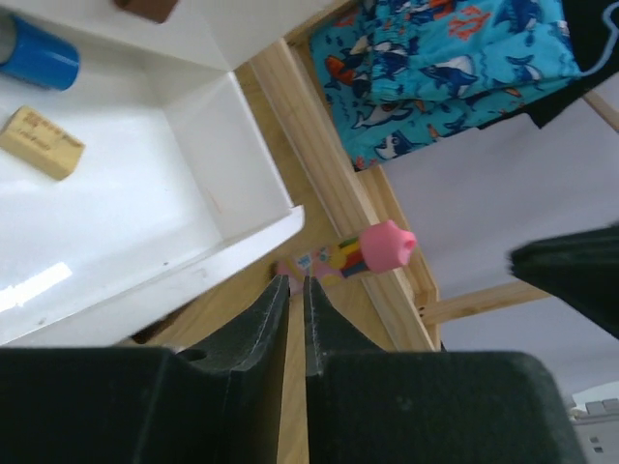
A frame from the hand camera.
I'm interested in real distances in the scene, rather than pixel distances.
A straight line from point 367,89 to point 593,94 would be 36.8 cm long.
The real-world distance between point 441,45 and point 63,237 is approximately 41.6 cm.
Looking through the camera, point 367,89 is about 48.3 cm away.
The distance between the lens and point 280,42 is 47.0 cm.
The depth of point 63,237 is 19.2 cm.
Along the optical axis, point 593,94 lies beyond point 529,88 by 15.8 cm.
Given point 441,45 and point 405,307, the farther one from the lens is point 405,307.
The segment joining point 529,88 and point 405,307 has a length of 32.4 cm.
